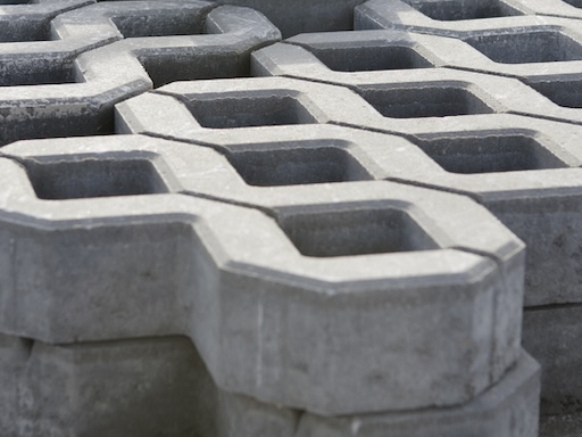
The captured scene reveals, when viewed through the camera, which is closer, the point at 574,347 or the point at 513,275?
the point at 513,275

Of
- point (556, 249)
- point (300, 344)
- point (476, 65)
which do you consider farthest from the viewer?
point (476, 65)

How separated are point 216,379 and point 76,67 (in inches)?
42.2

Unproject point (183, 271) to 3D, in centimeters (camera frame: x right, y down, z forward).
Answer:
(-16, 8, 230)

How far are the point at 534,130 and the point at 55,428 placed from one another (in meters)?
0.98

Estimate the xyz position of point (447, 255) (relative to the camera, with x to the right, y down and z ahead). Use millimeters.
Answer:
(214, 50, 2125)

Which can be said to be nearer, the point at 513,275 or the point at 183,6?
the point at 513,275

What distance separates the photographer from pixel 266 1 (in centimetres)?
350

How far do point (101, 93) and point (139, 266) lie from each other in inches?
26.1

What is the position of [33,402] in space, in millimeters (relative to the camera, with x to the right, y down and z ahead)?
(-401, 285, 2402)

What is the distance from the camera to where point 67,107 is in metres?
2.83

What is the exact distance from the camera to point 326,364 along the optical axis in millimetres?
2063

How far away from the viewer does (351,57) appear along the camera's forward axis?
329 cm

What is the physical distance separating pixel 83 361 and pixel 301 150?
1.81 ft

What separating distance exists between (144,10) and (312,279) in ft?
5.06

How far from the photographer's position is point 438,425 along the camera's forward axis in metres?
2.11

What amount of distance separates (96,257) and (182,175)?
0.80 feet

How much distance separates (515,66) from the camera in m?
3.10

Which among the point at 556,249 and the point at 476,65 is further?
the point at 476,65

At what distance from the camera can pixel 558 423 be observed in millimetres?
2646

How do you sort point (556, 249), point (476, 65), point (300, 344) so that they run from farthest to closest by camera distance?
point (476, 65), point (556, 249), point (300, 344)

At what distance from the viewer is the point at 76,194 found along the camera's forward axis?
2.56m

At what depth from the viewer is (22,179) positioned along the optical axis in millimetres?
2406
